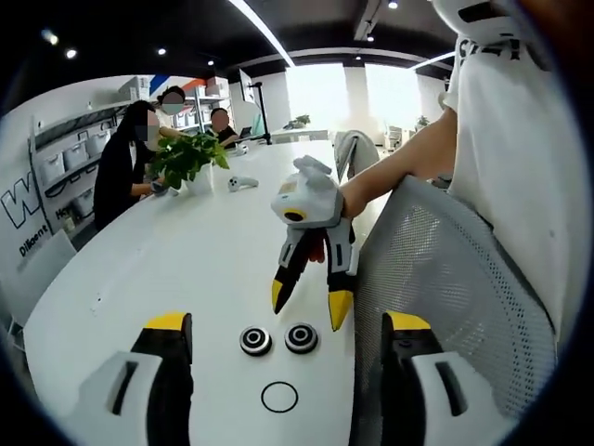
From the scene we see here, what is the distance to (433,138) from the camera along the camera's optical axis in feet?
0.74

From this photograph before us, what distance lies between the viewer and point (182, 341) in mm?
72

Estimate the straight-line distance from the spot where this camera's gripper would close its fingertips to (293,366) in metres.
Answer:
0.15

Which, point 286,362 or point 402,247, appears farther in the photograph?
point 402,247

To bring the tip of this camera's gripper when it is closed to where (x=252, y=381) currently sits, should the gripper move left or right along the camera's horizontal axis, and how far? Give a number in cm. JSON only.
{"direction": "left", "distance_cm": 5.3}

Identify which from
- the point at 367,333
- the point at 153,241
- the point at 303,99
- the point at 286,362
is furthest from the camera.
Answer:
the point at 303,99

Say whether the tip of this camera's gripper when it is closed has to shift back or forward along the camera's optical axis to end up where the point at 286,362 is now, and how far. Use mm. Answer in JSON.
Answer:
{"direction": "forward", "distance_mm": 92}

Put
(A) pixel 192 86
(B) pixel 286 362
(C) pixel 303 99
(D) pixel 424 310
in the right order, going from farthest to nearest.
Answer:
1. (C) pixel 303 99
2. (A) pixel 192 86
3. (B) pixel 286 362
4. (D) pixel 424 310

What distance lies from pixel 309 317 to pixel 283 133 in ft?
11.99

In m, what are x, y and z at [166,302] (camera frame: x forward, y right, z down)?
(0.305, -0.246, 0.149)

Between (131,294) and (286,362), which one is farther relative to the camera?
(131,294)

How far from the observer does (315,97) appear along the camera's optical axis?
459.8 centimetres

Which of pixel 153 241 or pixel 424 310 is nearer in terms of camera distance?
pixel 424 310

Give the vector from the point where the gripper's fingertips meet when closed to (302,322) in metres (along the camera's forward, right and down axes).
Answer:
(0.126, 0.009, 0.072)

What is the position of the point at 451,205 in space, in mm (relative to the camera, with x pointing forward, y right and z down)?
(169, 182, -23)

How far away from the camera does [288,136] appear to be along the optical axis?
11.184ft

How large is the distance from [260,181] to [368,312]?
70.9 centimetres

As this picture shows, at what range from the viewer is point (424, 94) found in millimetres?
3867

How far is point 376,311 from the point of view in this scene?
248 mm

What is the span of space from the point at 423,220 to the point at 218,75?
5586 millimetres

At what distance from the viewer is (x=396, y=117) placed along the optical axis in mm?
4430

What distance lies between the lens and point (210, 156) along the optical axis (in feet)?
2.43

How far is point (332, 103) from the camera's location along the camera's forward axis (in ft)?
15.15

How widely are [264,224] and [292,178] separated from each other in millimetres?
300

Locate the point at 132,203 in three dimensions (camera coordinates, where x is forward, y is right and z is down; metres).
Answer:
(0.931, -1.017, -0.146)

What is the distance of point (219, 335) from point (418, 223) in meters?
0.33

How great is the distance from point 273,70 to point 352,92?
2.35 meters
